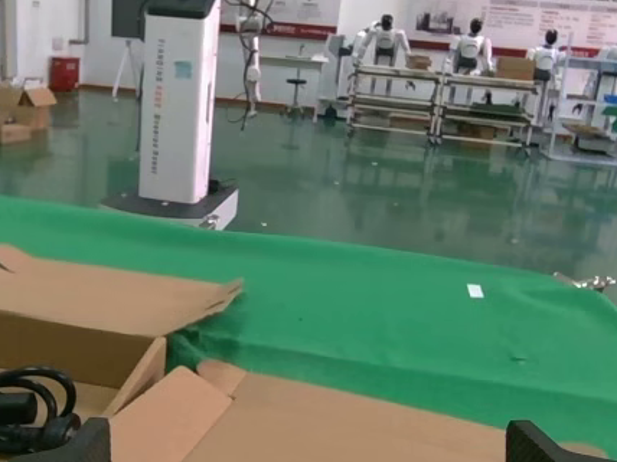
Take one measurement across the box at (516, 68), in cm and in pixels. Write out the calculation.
Actual size ≈ 36.1 cm
Endpoints: (496, 67), (533, 70)
Apparent size = √((533 - 496)² + (70 - 67)²) = 37 px
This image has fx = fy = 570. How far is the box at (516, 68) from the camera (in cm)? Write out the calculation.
Distance from the camera = focal length · actual size / apparent size = 570 · 36.1 / 37 = 556.1 cm
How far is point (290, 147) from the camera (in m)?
5.20
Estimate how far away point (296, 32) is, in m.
6.51
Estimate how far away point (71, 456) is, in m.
0.13
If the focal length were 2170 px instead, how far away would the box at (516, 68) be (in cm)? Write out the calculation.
Distance from the camera = focal length · actual size / apparent size = 2170 · 36.1 / 37 = 2117.2 cm
